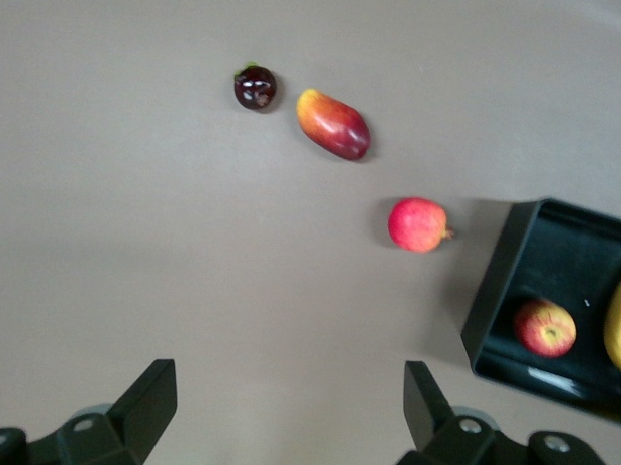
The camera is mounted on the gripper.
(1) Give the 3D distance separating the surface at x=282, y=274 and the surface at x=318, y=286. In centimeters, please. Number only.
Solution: 6.0
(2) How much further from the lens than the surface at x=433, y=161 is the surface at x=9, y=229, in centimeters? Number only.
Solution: 10.8
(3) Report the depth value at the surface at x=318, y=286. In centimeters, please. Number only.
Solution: 61.1
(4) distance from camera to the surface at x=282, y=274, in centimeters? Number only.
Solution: 61.6
